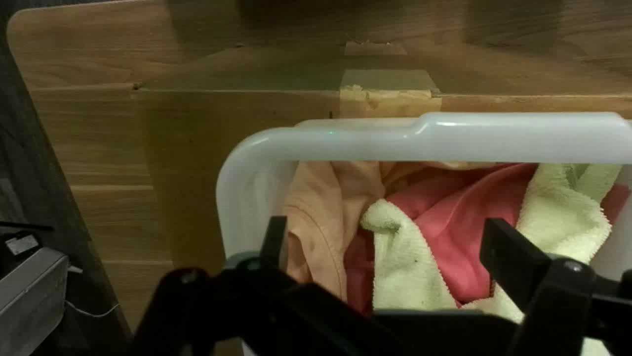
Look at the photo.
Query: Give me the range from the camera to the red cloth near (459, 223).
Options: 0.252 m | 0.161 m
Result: 0.252 m
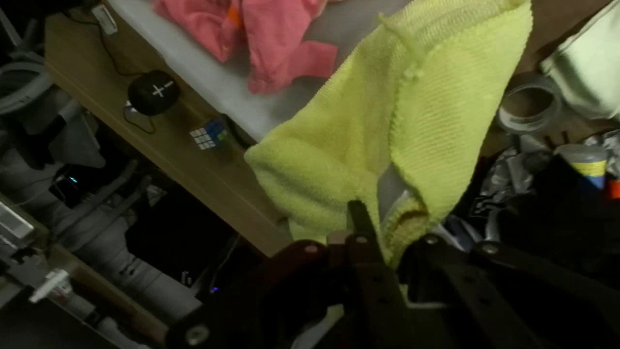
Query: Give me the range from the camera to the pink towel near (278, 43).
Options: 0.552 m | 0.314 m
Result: 0.314 m
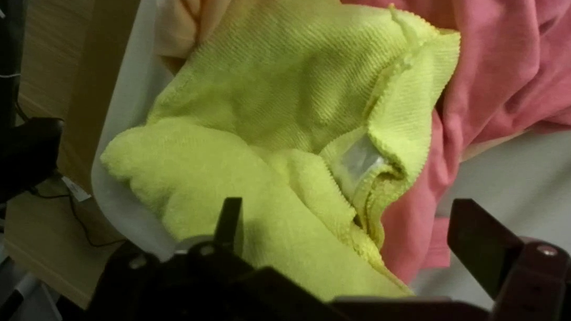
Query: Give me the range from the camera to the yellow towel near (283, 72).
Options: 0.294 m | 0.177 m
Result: 0.177 m
